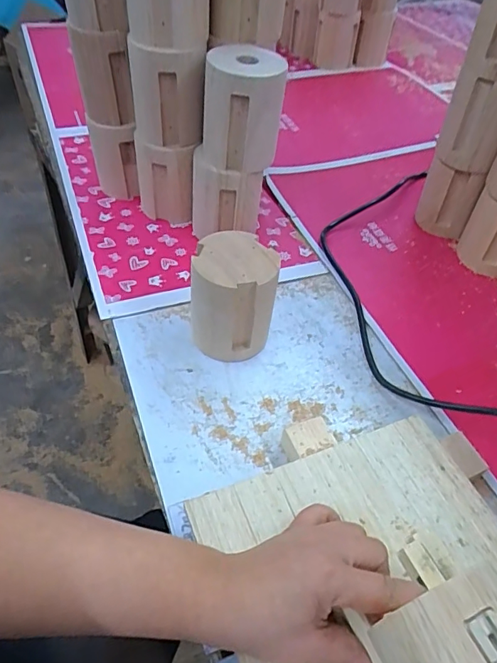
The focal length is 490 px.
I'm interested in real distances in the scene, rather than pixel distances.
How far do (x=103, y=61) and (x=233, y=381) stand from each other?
1.338ft

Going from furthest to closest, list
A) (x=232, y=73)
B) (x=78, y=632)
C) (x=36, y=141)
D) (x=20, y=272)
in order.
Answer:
(x=20, y=272) → (x=36, y=141) → (x=232, y=73) → (x=78, y=632)

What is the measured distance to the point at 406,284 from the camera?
0.583 meters

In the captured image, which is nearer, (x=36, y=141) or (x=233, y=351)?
(x=233, y=351)

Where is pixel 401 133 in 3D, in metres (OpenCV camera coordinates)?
(0.278, -0.360, 0.885)

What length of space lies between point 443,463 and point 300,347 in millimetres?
176

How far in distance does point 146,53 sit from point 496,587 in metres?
0.546

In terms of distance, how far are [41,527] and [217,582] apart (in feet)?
0.334

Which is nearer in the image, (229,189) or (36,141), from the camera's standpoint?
(229,189)

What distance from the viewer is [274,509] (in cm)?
35.4

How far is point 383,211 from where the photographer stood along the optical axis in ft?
2.190

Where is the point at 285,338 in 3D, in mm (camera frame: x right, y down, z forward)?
(38, 8, 506)

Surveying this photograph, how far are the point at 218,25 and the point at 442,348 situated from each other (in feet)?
1.383

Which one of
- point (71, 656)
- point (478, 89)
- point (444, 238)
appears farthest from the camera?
point (444, 238)

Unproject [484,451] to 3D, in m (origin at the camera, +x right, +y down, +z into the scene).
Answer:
(0.209, 0.106, 0.431)

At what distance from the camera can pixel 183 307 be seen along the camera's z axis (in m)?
0.520

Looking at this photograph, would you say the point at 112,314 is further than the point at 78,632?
Yes

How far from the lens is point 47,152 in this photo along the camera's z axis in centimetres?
82.0

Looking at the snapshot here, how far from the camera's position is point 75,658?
383 millimetres

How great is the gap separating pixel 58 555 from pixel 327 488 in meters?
0.194

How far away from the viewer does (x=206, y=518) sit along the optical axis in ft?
1.130

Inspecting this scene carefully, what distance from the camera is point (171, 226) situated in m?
0.615

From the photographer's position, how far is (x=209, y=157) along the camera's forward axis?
543 millimetres
